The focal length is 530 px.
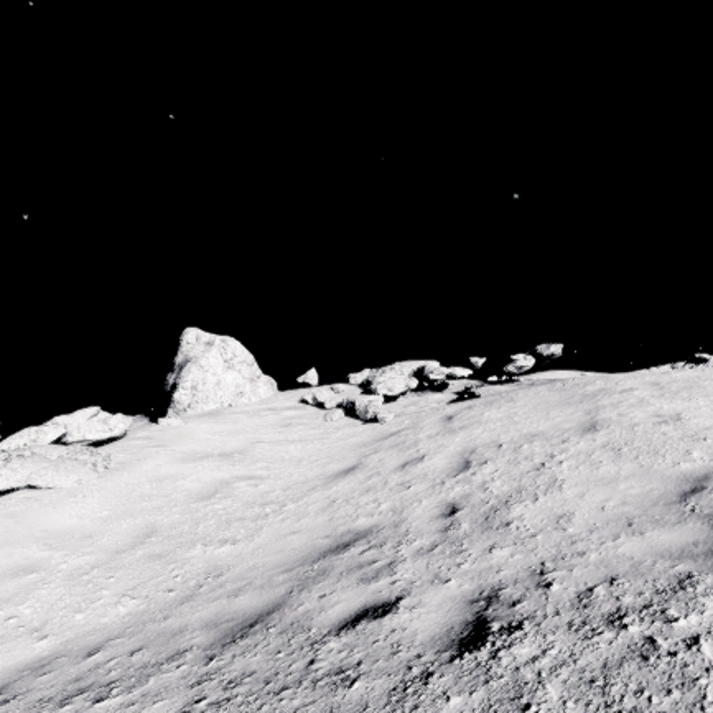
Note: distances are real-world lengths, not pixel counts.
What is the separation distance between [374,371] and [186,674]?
12.5 m

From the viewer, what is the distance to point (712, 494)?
214 inches

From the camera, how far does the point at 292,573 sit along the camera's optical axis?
19.9 ft

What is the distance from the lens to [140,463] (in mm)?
10403

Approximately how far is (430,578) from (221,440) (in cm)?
771

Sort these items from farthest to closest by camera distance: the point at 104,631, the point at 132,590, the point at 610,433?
the point at 610,433 > the point at 132,590 > the point at 104,631

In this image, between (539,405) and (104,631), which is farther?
(539,405)

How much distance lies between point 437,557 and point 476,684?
2279 mm

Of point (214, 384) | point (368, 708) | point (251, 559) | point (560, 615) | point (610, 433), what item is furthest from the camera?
point (214, 384)

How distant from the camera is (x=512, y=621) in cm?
388

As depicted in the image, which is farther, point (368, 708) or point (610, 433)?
point (610, 433)

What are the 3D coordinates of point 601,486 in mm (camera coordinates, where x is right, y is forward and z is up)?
(2997, 6250, -1595)

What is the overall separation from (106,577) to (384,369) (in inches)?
412

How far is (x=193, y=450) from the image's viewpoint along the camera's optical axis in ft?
36.6

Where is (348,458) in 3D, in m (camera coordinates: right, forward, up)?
(-0.11, 9.95, -1.91)

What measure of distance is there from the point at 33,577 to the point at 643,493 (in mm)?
7165

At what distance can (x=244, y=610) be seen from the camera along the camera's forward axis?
5337 mm

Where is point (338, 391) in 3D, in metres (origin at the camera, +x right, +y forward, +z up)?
(-0.46, 15.28, -1.02)

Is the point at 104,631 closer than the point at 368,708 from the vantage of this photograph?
No

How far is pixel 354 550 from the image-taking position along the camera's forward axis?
248 inches

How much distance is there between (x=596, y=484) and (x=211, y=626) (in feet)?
14.9

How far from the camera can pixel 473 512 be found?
6.45 metres

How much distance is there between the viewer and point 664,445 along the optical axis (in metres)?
6.90
